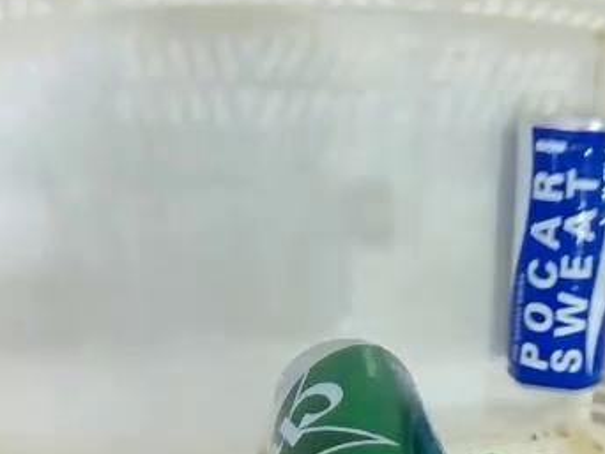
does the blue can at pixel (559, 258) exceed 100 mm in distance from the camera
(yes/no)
Yes
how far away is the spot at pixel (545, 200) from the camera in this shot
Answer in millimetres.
283 mm
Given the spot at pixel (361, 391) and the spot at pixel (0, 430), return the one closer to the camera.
The spot at pixel (361, 391)
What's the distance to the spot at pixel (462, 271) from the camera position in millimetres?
324 mm
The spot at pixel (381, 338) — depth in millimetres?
325 mm
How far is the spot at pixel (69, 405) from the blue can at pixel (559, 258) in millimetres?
259 mm
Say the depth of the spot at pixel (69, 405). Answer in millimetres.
316 mm
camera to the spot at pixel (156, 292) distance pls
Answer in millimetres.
310 mm
